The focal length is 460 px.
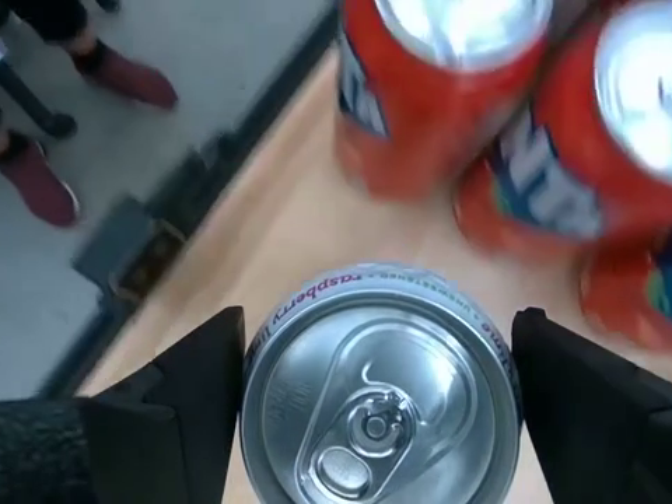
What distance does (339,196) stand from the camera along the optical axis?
0.25 m

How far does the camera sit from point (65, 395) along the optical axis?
253 millimetres

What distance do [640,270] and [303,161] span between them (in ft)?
0.59

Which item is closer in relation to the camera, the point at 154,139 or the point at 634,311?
the point at 634,311

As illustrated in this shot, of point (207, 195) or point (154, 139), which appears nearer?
point (207, 195)

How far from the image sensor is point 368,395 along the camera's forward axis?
0.09 metres

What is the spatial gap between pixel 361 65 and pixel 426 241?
0.12m

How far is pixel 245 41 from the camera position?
1.26 metres

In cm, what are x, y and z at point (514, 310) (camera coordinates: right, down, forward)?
(9.4, 3.1, 23.6)

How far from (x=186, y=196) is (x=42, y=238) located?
1071 millimetres

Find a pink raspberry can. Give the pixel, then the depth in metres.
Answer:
(375, 406), 0.092 metres

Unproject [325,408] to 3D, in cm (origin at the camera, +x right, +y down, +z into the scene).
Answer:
(-0.2, 3.2, 9.3)

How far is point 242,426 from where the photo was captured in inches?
3.73

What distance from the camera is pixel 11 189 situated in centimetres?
114.3

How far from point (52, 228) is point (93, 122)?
31.1 cm

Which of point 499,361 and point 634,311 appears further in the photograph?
point 634,311

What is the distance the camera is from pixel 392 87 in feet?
0.48

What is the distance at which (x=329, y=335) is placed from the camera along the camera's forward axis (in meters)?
0.09
